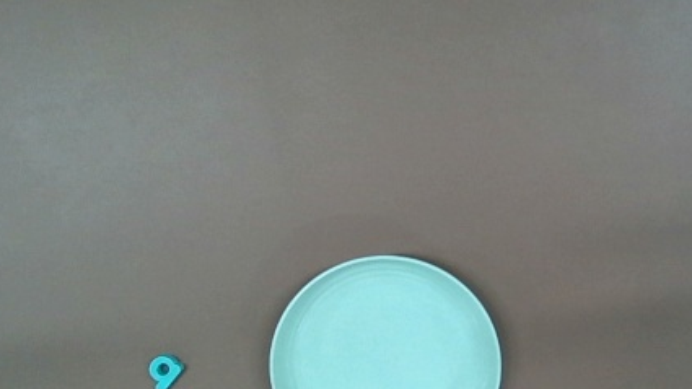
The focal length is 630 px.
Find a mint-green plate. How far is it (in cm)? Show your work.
Position in the image: (386, 347)
Edges: (271, 366), (500, 366)
Apparent size = 500 - 271 = 229 px
Actual size ≈ 19.7 cm
Distance from the camera = focal length * actual size / apparent size = 630 * 19.7 / 229 = 54.2 cm
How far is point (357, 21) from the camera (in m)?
0.516
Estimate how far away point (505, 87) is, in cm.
52.6
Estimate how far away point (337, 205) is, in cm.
54.1
